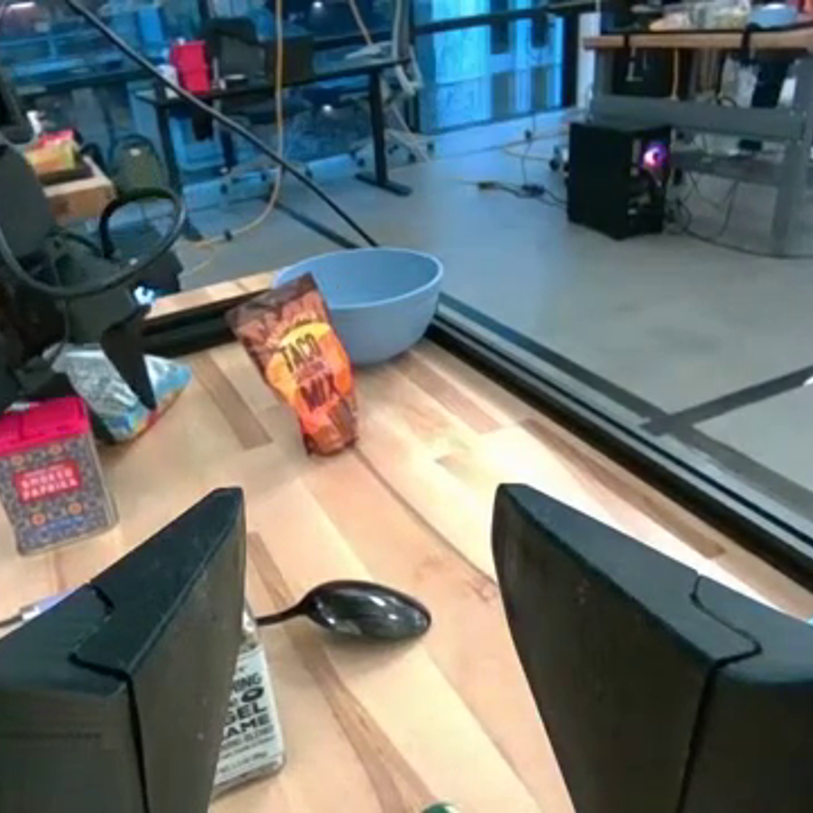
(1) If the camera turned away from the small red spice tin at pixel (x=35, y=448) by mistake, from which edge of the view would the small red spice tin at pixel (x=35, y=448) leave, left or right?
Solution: left
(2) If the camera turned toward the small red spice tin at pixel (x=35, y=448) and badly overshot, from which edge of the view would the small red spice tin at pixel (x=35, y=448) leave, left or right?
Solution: right
